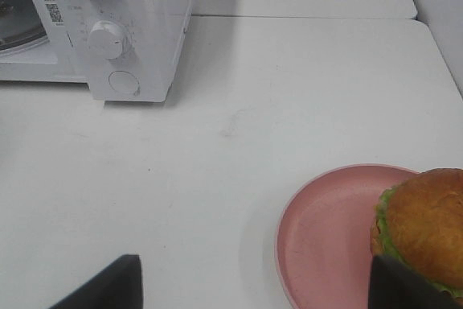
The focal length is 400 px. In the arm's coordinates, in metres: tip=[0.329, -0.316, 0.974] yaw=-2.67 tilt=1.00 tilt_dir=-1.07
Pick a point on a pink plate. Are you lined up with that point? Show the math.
Pink plate: pixel (322, 249)
Spot straight below the gripper: below the picture
Gap right in the picture ≈ 0.056 m
Gap up in the picture ≈ 0.124 m
Picture right, in the arm's axes = (cos(yaw), sin(yaw)) = (cos(-2.67), sin(-2.67)) = (-0.891, -0.454)
Picture up, in the arm's axes = (-sin(yaw), cos(yaw)) = (0.454, -0.891)
Move = gap right × picture right + gap up × picture up = 0.056 × (-0.891, -0.454) + 0.124 × (0.454, -0.891) = (0.006, -0.136) m
New position = tip + move = (0.329, -0.316) + (0.006, -0.136) = (0.335, -0.452) m
Length of the move = √(0.006² + (-0.136)²) = 0.136 m
Lined up (within 0.02 m)? 0.136 ≥ 0.02, so no
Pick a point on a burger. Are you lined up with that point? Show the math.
Burger: pixel (445, 225)
Spot straight below the gripper: below the picture
Gap right in the picture ≈ 0.127 m
Gap up in the picture ≈ 0.090 m
Picture right, in the arm's axes = (cos(yaw), sin(yaw)) = (cos(-2.67), sin(-2.67)) = (-0.891, -0.454)
Picture up, in the arm's axes = (-sin(yaw), cos(yaw)) = (0.454, -0.891)
Move = gap right × picture right + gap up × picture up = 0.127 × (-0.891, -0.454) + 0.090 × (0.454, -0.891) = (-0.072, -0.138) m
New position = tip + move = (0.329, -0.316) + (-0.072, -0.138) = (0.257, -0.454) m
Length of the move = √((-0.072)² + (-0.138)²) = 0.156 m
Lined up (within 0.02 m)? 0.156 ≥ 0.02, so no
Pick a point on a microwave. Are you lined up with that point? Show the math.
Microwave: pixel (121, 48)
Spot straight below the gripper: below the picture
Gap right in the picture ≈ -0.149 m
Gap up in the picture ≈ 0.329 m
Picture right, in the arm's axes = (cos(yaw), sin(yaw)) = (cos(-2.67), sin(-2.67)) = (-0.891, -0.454)
Picture up, in the arm's axes = (-sin(yaw), cos(yaw)) = (0.454, -0.891)
Move = gap right × picture right + gap up × picture up = -0.149 × (-0.891, -0.454) + 0.329 × (0.454, -0.891) = (0.282, -0.225) m
New position = tip + move = (0.329, -0.316) + (0.282, -0.225) = (0.611, -0.541) m
Length of the move = √(0.282² + (-0.225)²) = 0.361 m
Lined up (within 0.02 m)? 0.361 ≥ 0.02, so no
